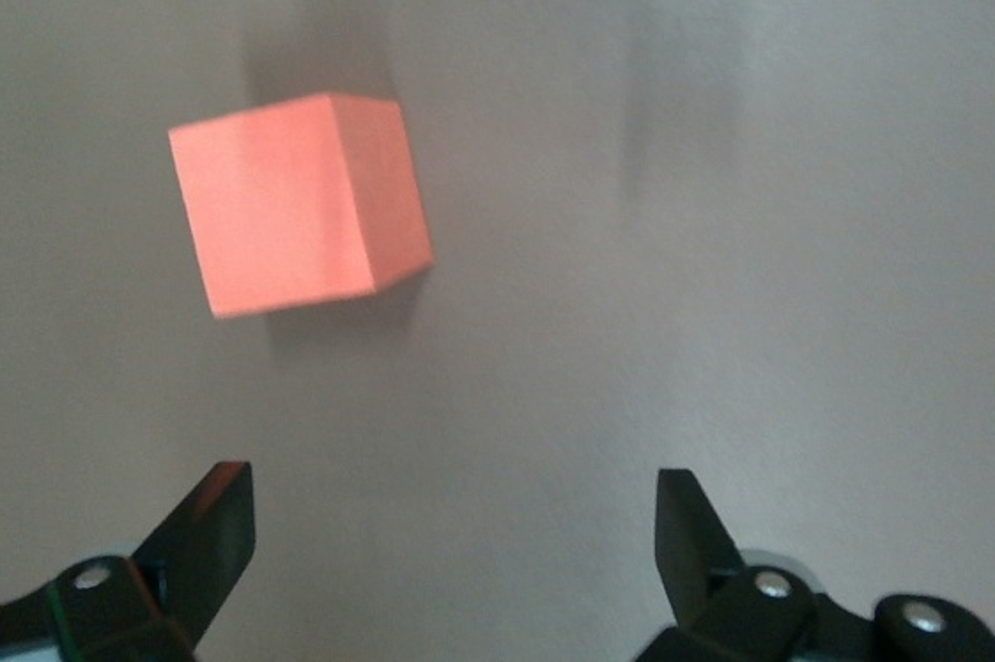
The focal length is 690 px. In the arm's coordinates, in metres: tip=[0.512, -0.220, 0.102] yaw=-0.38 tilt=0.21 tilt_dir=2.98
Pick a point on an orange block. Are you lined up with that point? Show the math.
Orange block: pixel (300, 188)
Spot straight below the gripper: (528, 366)
Offset right in the picture ≈ -0.062 m
Offset up in the picture ≈ 0.073 m
Picture right, in the arm's axes = (cos(yaw), sin(yaw)) = (cos(-0.38), sin(-0.38)) = (0.929, -0.371)
Picture up, in the arm's axes = (-sin(yaw), cos(yaw)) = (0.371, 0.929)
Move = offset right × picture right + offset up × picture up = -0.062 × (0.929, -0.371) + 0.073 × (0.371, 0.929) = (-0.031, 0.091) m
New position = tip + move = (0.512, -0.220) + (-0.031, 0.091) = (0.481, -0.129) m
Distance to move = √((-0.031)² + 0.091²) = 0.096 m
Lined up (within 0.02 m)? 0.096 ≥ 0.02, so no
